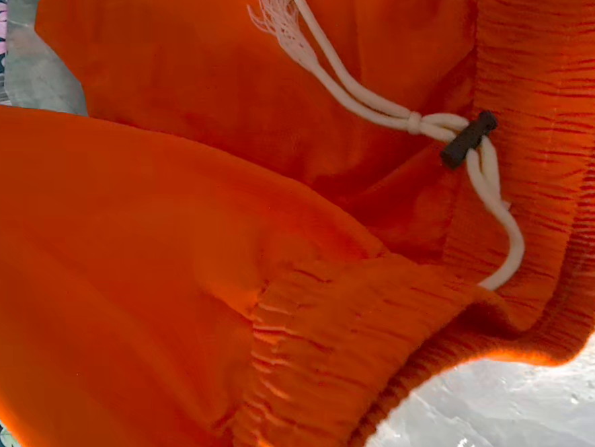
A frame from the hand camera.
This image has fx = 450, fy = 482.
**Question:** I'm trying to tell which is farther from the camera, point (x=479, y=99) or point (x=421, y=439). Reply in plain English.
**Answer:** Point (x=421, y=439), I'd say.

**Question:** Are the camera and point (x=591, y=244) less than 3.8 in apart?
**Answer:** no

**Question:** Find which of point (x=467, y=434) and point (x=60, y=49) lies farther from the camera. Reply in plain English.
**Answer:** Point (x=60, y=49) is deeper.

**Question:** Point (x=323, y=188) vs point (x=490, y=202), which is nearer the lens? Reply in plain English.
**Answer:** Point (x=490, y=202) is nearer.

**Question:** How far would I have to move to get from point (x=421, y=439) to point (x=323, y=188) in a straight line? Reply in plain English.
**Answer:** Close to 7.0 in.

